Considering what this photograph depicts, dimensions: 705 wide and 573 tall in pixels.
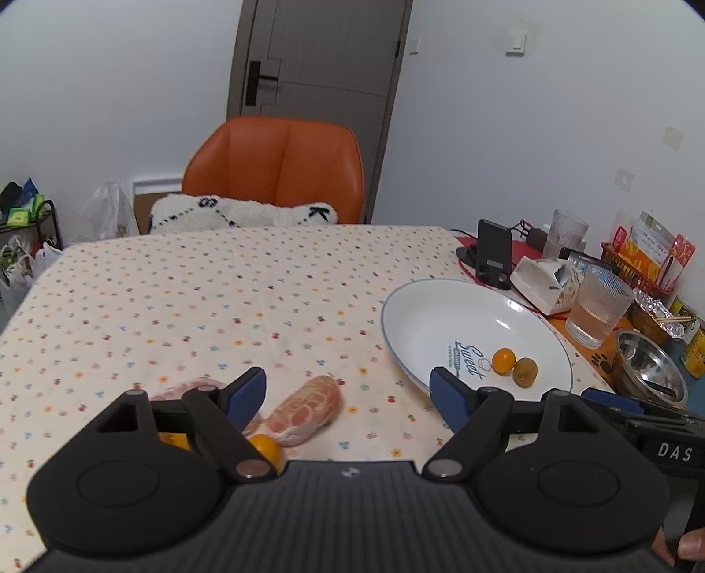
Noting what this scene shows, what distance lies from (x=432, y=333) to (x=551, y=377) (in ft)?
0.453

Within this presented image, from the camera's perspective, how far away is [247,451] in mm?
66

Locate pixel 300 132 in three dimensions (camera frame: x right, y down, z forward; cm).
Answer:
(-12.9, -42.3, 77.8)

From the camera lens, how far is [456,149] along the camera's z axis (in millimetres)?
1224

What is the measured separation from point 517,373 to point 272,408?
23.0 centimetres

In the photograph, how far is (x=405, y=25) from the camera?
4.384 feet

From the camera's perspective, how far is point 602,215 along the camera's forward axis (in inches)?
27.03

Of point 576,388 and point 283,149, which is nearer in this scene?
point 576,388

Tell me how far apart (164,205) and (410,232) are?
0.596m

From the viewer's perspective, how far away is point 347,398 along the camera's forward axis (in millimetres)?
264

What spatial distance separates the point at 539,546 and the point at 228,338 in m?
0.303

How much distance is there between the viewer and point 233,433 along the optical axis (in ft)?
0.238

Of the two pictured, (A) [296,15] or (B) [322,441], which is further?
(A) [296,15]

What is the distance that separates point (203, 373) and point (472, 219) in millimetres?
1180

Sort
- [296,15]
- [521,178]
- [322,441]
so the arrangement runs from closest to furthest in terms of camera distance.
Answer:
[322,441], [521,178], [296,15]

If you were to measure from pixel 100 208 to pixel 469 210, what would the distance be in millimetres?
1603

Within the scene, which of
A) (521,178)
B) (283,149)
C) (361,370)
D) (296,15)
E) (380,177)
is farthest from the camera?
(380,177)

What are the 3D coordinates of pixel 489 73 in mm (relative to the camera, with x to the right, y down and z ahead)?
(534, -849, 967)

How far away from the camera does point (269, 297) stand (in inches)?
14.28

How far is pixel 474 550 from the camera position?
3.7cm

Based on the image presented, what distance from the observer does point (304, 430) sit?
215 mm

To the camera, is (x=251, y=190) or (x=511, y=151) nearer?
(x=251, y=190)

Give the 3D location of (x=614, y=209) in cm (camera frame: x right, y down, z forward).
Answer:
(70.8, -23.0, 64.5)
